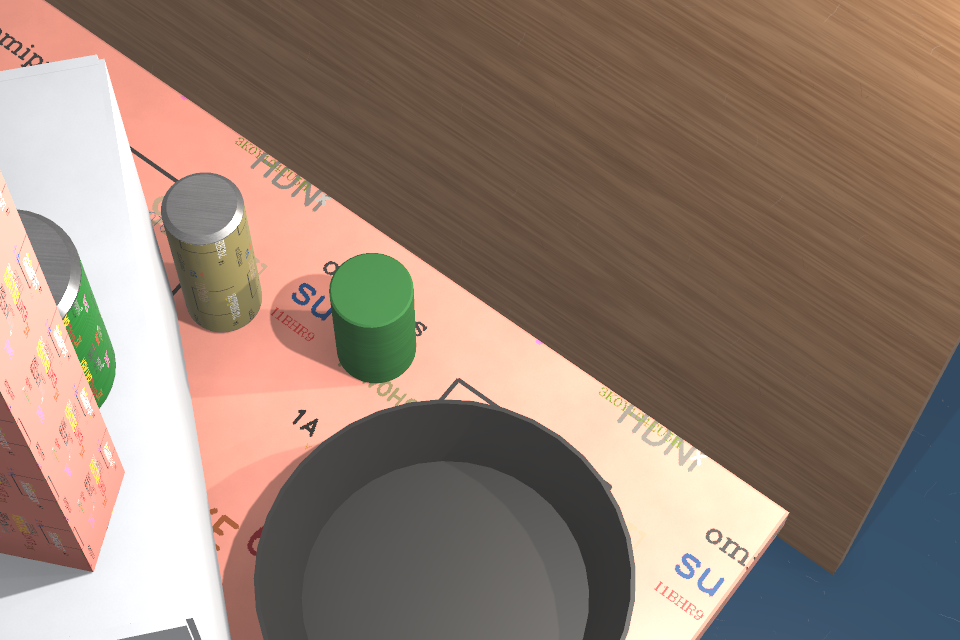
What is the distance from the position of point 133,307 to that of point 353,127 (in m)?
0.982

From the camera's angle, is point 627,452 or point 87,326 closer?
point 87,326

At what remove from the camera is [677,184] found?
162.7 centimetres

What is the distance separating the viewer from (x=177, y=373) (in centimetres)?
120.2

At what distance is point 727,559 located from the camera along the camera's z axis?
49.62 inches

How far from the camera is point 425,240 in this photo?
206.6 cm

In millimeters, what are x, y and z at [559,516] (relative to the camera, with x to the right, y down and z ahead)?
(52, 130, 1268)

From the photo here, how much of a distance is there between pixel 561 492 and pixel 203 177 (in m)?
0.310

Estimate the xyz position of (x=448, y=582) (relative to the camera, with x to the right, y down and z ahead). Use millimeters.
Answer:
(-20, 170, 1247)

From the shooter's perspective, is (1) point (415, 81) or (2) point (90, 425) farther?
(1) point (415, 81)

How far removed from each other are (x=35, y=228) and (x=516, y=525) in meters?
0.468

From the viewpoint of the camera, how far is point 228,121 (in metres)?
2.175

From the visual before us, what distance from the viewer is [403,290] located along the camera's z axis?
4.093ft

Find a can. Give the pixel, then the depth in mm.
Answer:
(212, 251), 1224 mm

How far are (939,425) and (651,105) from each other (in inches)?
28.48

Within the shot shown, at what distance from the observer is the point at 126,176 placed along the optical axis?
1.071 meters

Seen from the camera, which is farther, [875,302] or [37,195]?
[875,302]

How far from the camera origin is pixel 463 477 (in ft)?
4.200
